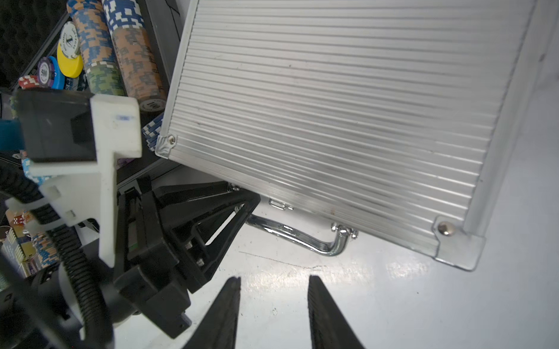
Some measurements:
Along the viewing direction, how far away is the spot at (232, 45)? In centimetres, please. 14.5
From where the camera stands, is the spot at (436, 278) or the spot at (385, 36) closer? spot at (385, 36)
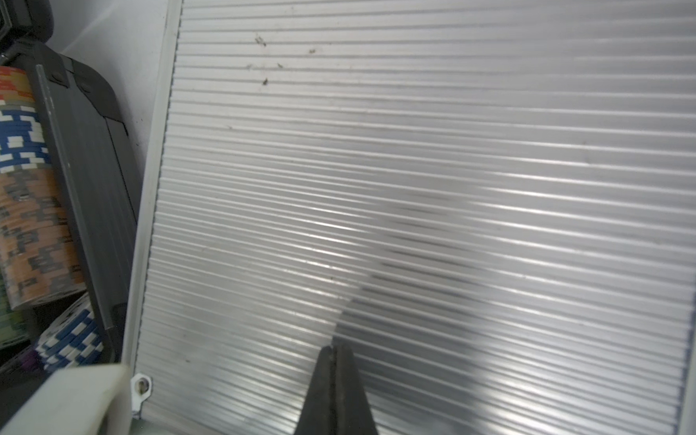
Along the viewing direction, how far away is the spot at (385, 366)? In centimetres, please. 9.4
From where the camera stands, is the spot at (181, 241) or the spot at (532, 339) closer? spot at (532, 339)
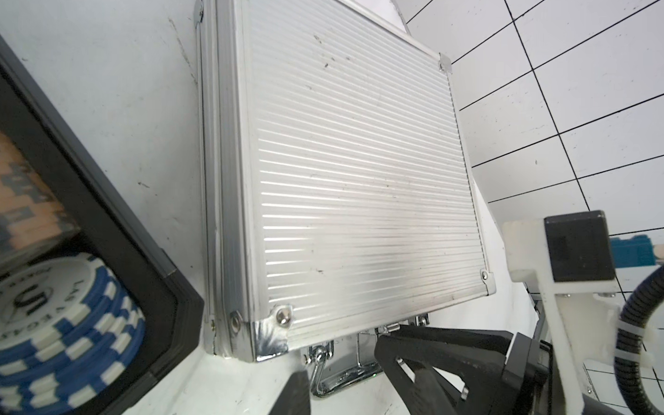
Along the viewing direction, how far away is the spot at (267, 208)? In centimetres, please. 14.1
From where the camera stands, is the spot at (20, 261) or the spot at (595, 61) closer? spot at (20, 261)
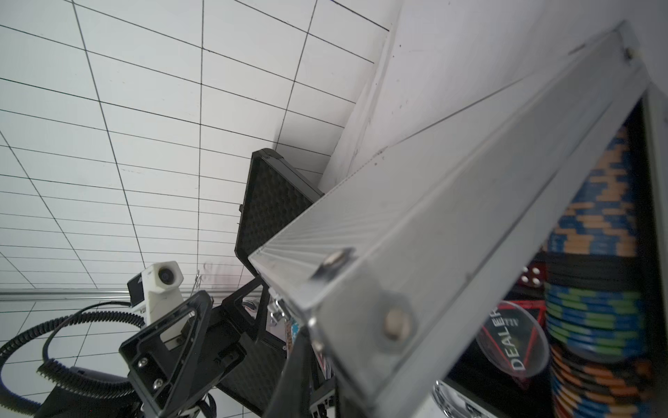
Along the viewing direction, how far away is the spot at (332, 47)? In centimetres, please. 41.6
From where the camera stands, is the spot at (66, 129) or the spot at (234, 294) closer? spot at (234, 294)
